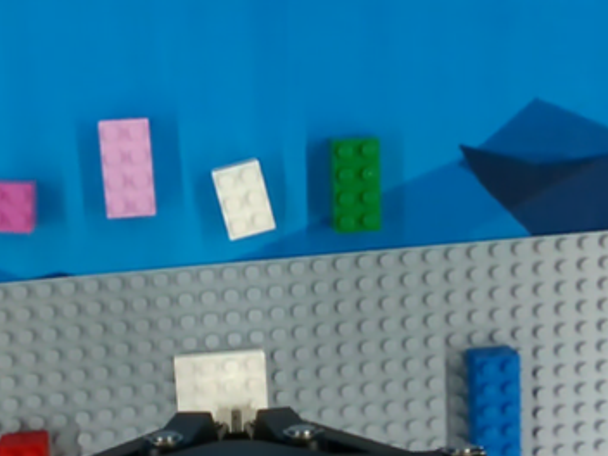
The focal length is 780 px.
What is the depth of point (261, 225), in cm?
26.1
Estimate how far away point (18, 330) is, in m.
0.273
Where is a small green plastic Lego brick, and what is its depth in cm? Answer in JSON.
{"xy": [356, 152], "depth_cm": 26.2}
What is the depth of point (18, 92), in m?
0.259
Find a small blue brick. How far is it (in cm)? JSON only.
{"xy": [489, 361], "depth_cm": 27.6}
